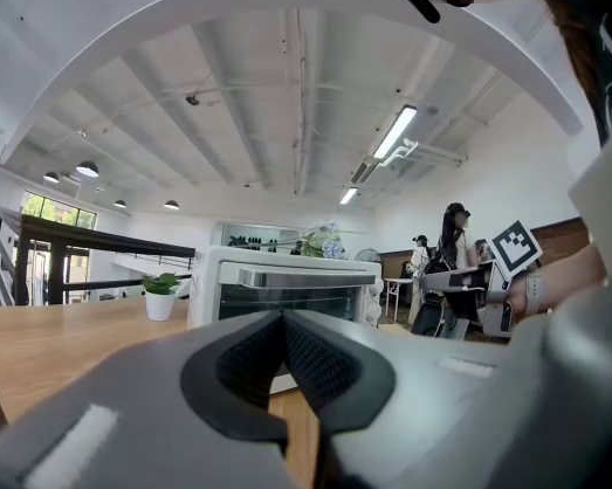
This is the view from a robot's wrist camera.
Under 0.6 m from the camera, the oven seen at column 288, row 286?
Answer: yes
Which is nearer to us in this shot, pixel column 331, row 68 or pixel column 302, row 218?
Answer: pixel column 331, row 68
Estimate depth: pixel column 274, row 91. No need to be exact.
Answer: approx. 2.3 m
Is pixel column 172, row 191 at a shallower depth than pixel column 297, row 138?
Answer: no
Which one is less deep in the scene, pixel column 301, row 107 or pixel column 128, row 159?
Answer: pixel column 301, row 107
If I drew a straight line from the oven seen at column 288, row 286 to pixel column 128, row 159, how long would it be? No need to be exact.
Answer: approx. 6.7 m
